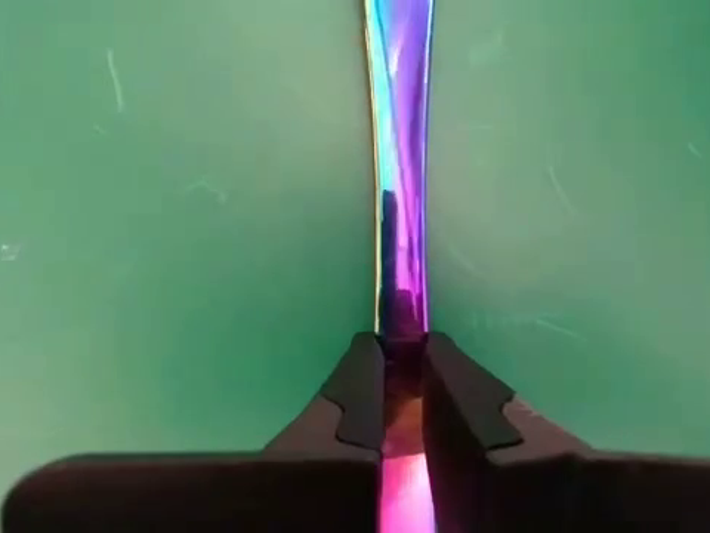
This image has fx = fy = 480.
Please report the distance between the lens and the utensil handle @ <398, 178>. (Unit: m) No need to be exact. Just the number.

0.10

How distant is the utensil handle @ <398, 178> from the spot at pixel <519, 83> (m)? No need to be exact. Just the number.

0.03

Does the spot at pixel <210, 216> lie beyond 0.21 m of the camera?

Nope

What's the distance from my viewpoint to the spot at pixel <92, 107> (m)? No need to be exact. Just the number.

0.11

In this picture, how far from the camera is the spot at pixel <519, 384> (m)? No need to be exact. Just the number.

0.11

